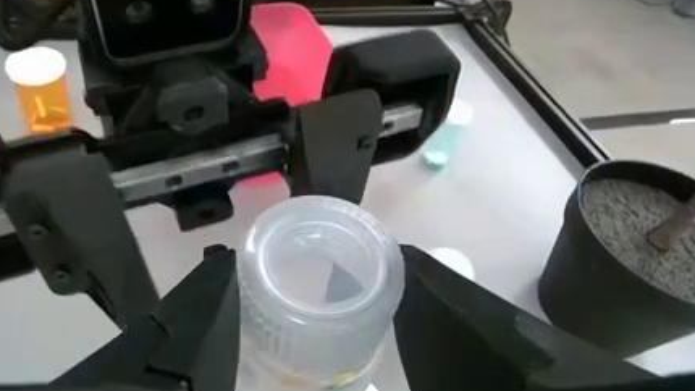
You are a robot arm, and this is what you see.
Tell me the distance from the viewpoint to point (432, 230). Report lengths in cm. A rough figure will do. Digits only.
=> 45
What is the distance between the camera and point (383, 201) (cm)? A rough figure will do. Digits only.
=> 46
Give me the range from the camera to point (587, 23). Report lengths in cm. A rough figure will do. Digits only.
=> 260
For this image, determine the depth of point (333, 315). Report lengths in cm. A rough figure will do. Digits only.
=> 10
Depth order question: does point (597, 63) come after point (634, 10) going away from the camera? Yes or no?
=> No.
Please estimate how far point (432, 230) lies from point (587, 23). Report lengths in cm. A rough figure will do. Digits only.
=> 253
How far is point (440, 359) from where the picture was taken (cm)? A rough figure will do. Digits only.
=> 8
